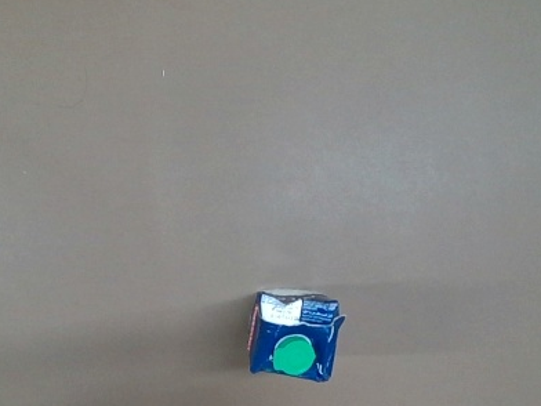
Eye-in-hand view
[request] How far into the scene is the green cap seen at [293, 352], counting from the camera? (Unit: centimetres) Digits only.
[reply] 43.2
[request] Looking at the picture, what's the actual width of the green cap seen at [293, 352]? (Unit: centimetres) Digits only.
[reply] 3.4
